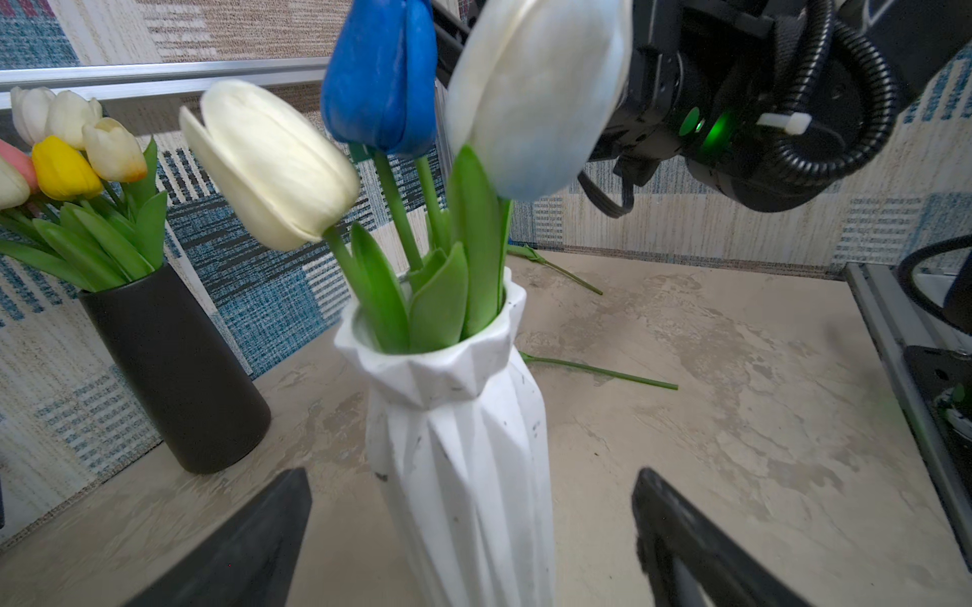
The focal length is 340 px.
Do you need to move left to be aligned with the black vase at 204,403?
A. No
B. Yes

B. Yes

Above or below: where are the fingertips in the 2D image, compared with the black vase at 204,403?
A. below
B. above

A. below

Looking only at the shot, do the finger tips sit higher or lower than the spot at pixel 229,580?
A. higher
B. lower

A. higher

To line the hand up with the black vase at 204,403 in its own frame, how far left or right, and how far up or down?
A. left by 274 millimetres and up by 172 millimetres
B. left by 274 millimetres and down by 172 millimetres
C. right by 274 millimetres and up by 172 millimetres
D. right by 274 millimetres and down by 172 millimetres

B. left by 274 millimetres and down by 172 millimetres

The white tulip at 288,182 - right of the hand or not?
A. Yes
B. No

B. No

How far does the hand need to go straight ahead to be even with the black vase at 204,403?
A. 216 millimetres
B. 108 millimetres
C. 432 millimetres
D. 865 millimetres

A. 216 millimetres

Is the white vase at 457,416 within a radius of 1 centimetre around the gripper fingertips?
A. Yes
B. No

B. No

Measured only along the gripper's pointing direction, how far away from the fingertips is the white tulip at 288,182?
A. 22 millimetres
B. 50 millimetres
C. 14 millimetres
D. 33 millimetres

D. 33 millimetres

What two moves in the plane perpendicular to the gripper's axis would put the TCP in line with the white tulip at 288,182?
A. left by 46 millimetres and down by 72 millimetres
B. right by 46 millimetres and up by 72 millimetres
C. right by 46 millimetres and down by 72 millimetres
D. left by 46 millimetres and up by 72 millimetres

D. left by 46 millimetres and up by 72 millimetres

